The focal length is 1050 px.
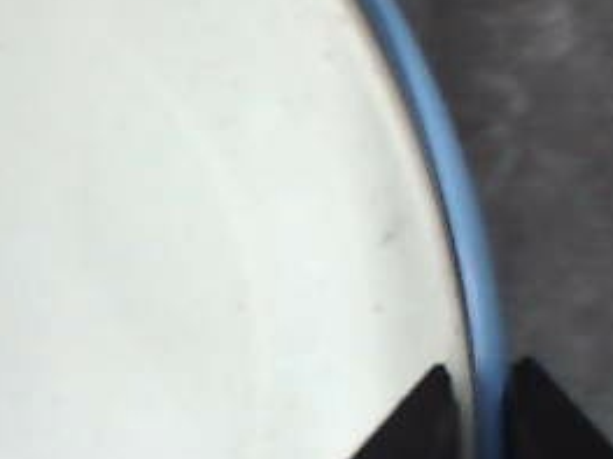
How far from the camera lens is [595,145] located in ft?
0.723

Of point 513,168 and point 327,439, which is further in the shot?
point 513,168

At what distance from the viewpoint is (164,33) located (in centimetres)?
14.3

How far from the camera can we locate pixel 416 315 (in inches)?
5.04

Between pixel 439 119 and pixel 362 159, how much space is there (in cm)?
1.4

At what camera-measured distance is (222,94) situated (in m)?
0.141

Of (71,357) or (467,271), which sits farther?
(71,357)

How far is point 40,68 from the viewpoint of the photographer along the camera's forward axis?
155 mm

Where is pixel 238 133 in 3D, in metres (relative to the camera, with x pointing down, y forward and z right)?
(-0.013, 0.141, -0.009)

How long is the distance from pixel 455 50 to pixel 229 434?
11.8 centimetres

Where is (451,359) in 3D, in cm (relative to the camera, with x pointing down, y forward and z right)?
(1.5, 11.8, 1.6)

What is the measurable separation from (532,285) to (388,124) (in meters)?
0.116

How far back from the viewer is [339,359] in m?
0.140

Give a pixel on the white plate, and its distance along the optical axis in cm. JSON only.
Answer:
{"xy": [22, 196], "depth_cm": 16.2}

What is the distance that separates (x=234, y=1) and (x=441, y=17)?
0.378 ft

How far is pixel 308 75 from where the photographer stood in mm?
131

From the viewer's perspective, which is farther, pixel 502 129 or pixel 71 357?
pixel 502 129

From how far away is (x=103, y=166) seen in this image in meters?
0.154
